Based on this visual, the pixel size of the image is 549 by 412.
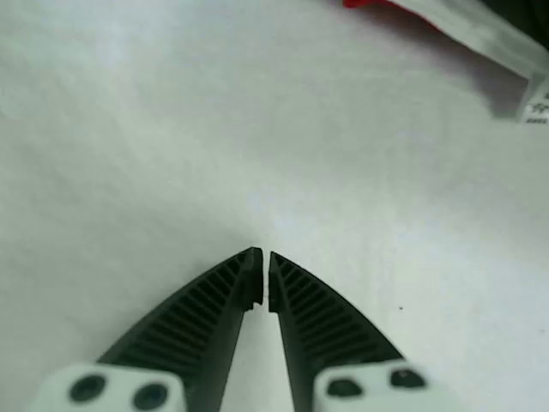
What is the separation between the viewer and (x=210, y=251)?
0.129 metres

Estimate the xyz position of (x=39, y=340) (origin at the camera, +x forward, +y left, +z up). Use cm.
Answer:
(12.3, 7.7, -4.3)

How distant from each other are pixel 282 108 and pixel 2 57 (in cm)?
9.1

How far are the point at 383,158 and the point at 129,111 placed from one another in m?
0.087

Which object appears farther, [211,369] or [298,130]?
[298,130]

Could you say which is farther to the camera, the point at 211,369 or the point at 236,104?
the point at 236,104

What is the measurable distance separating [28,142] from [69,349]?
0.067m

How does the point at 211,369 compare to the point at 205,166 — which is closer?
the point at 211,369

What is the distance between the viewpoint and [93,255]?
0.125 m

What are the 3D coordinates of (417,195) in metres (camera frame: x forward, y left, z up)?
(0.138, -0.048, 0.004)

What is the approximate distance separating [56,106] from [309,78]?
0.272 feet

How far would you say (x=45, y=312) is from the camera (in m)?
0.123

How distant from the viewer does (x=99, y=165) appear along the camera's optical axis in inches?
4.94

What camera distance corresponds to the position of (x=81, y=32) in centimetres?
12.5

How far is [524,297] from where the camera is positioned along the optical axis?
142mm

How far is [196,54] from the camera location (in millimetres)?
129

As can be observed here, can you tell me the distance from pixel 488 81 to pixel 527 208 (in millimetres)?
48

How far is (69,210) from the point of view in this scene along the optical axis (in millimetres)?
124

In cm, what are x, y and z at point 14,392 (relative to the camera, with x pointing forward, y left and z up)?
(12.2, 8.5, -5.9)

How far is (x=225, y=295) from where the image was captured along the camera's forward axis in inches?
4.13

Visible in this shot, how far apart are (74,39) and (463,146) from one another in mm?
137
